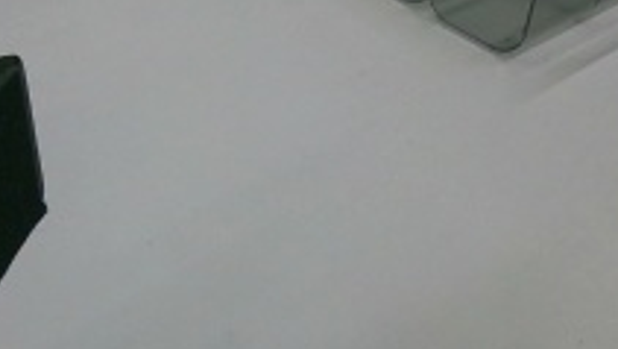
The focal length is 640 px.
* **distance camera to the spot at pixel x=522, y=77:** 11.6 inches
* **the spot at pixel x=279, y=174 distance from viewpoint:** 9.7 inches
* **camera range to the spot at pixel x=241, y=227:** 9.0 inches
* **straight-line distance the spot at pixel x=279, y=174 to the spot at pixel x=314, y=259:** 1.7 inches
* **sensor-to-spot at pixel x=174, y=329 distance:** 7.8 inches
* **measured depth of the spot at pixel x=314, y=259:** 8.5 inches
